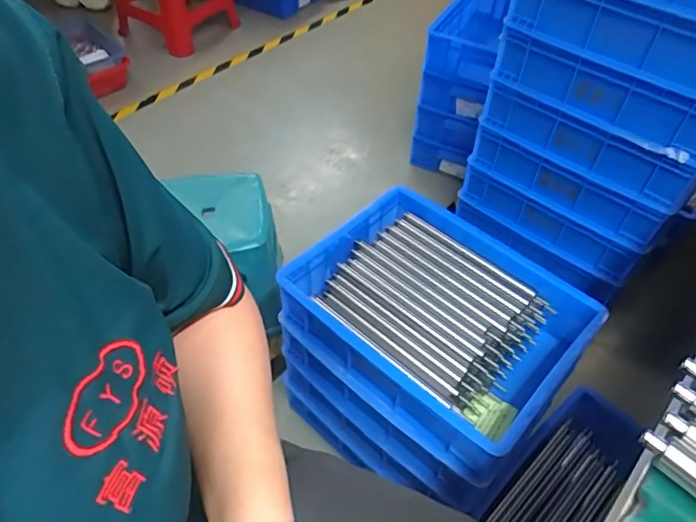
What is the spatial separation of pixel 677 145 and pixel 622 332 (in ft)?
1.762

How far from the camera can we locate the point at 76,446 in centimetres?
20.4

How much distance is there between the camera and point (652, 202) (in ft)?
3.021

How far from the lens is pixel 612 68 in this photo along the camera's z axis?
0.844 m

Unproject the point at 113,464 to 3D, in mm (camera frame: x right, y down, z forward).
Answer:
(-95, 83, 217)

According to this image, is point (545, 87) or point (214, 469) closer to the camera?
point (214, 469)

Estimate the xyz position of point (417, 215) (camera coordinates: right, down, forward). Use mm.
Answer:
(121, -79, 925)

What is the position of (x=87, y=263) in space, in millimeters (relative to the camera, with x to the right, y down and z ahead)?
(-106, 1, 217)

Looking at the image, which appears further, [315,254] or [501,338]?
[315,254]

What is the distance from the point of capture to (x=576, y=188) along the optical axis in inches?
39.80

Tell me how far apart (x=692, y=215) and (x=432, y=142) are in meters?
0.656

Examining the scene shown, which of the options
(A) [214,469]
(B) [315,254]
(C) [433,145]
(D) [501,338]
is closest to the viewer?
(A) [214,469]

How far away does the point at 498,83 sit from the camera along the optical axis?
0.989 m

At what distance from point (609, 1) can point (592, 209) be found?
375mm

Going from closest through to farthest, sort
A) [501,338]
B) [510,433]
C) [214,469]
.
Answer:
[214,469]
[510,433]
[501,338]

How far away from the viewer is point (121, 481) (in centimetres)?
21.9

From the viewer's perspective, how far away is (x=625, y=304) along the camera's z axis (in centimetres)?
124.1

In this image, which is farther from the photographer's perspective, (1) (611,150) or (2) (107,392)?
(1) (611,150)

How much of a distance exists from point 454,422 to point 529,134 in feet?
1.986

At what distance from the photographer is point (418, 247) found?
2.876 ft

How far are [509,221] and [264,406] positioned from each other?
953 mm

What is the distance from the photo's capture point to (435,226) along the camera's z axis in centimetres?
90.9

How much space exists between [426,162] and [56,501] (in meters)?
1.459
